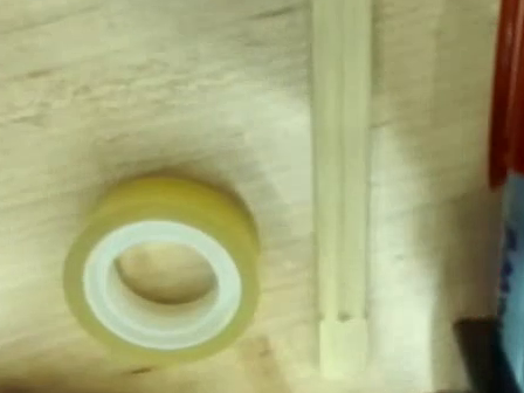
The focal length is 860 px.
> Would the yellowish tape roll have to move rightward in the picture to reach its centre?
yes
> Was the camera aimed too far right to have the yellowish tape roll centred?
yes
